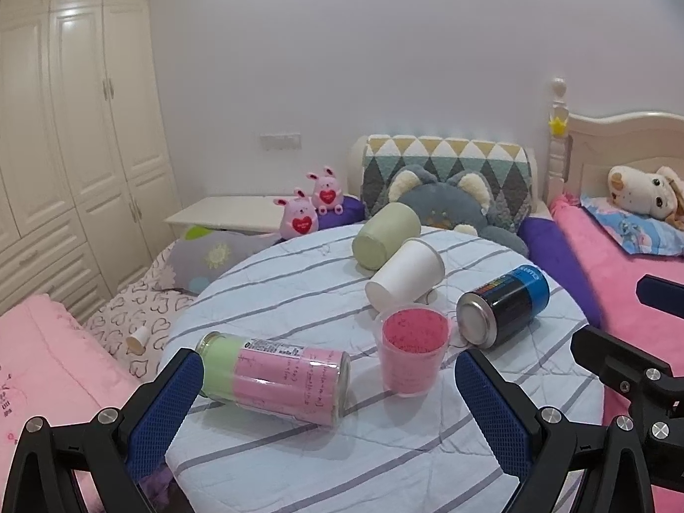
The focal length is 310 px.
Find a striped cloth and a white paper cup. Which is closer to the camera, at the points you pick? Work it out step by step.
Striped cloth: at (393, 494), depth ≈ 17.6 cm
White paper cup: at (412, 273), depth ≈ 35.2 cm
Compare the depths: 17.6 < 35.2
Closer: striped cloth
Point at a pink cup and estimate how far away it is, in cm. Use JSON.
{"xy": [412, 335], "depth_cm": 26.4}
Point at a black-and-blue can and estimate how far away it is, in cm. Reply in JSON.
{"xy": [495, 311], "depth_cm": 26.7}
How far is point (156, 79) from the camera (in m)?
1.570
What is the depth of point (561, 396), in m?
0.211
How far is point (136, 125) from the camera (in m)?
1.546
